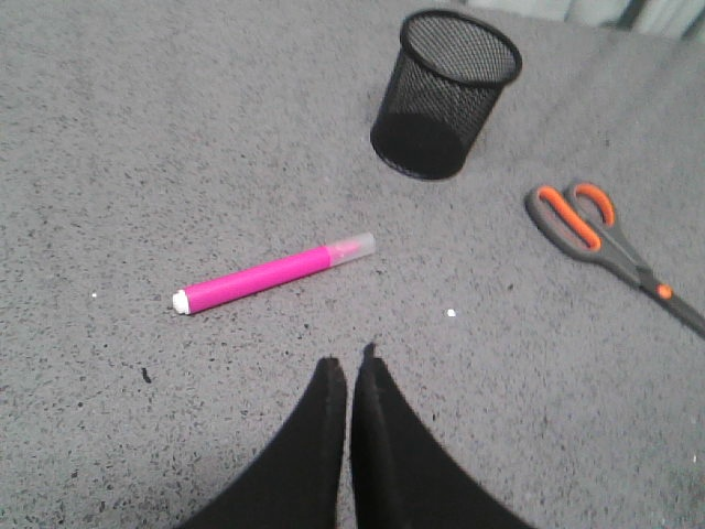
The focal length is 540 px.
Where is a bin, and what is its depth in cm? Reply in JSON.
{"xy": [443, 93], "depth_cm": 36.1}
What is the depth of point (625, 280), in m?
0.406
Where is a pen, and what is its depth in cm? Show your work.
Pixel: (273, 274)
Endpoints: (173, 305), (375, 241)
Apparent size = √((375 - 173)² + (305 - 241)²) = 212 px
Physical size ≈ 13.4 cm
Depth = focal length · physical size / apparent size = 540 · 13.4 / 212 = 34.1 cm
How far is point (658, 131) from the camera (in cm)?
55.1
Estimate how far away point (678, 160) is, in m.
0.527
